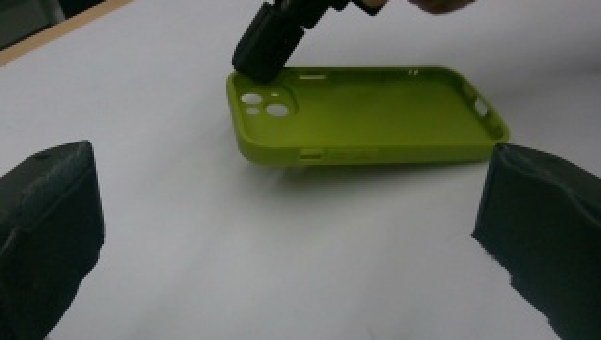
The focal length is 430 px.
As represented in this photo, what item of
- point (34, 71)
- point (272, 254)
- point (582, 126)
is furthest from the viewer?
point (34, 71)

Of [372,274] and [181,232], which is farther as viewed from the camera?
[181,232]

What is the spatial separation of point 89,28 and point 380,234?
0.416 meters

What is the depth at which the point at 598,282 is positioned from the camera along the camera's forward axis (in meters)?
0.070

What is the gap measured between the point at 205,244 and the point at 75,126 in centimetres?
16.9

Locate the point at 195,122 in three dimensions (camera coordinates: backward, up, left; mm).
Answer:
(-303, 34, 76)

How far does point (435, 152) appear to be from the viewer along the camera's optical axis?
24.1 centimetres

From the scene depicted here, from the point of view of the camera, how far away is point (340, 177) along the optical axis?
0.824ft

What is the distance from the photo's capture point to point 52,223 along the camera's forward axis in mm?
71

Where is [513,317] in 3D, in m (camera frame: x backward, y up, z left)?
(-0.180, -0.060, -0.086)

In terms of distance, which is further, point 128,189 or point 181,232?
point 128,189

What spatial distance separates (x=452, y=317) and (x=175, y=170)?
0.175 m

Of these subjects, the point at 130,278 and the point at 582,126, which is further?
the point at 582,126

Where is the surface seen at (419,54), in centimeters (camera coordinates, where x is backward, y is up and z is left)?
(-36.2, 9.5, -9.6)

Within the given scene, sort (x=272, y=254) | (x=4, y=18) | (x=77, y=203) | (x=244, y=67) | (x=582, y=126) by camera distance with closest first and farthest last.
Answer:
(x=77, y=203), (x=272, y=254), (x=244, y=67), (x=582, y=126), (x=4, y=18)

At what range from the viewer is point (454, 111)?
278 millimetres

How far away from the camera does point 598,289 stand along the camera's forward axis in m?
0.070

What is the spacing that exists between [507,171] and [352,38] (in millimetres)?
328

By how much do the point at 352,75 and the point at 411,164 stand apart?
0.220ft

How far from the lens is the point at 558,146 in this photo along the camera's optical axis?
26.3cm

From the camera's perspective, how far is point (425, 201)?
23.3cm

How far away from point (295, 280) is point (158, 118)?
17.7 cm

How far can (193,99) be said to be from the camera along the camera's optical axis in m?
0.329
